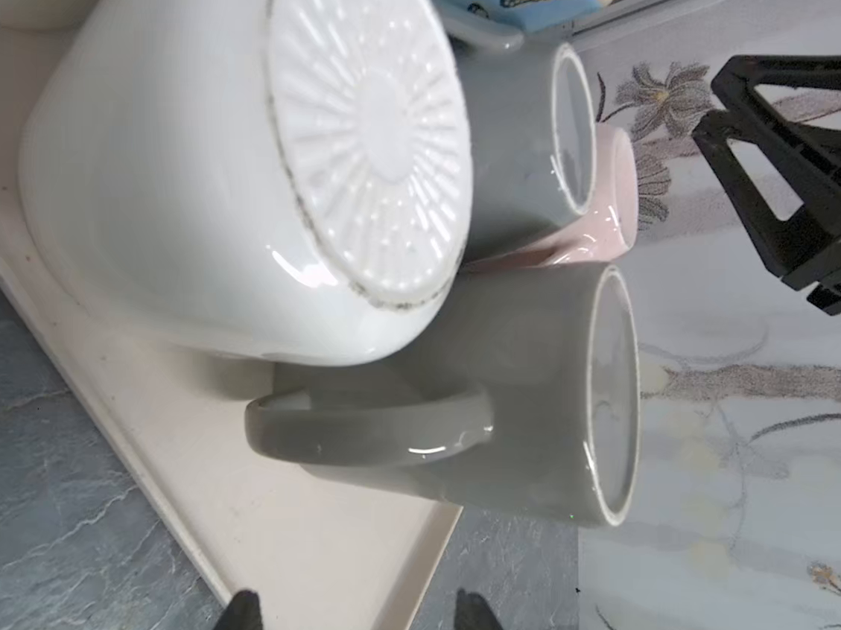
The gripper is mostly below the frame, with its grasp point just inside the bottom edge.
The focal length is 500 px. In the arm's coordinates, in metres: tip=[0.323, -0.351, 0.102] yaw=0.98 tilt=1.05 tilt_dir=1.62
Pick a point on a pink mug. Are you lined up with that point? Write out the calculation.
Pink mug: at (593, 239)
Spot straight below the gripper: (119, 529)
Gap right in the picture ≈ 0.141 m
Gap up in the picture ≈ 0.092 m
Picture right, in the arm's axes = (cos(yaw), sin(yaw)) = (cos(0.98), sin(0.98)) = (0.557, 0.830)
Picture up, in the arm's axes = (-sin(yaw), cos(yaw)) = (-0.830, 0.557)
Move = gap right × picture right + gap up × picture up = 0.141 × (0.557, 0.830) + 0.092 × (-0.830, 0.557) = (0.002, 0.168) m
New position = tip + move = (0.323, -0.351) + (0.002, 0.168) = (0.325, -0.183) m
Length of the move = √(0.002² + 0.168²) = 0.168 m
Lined up (within 0.02 m)? 0.168 ≥ 0.02, so no
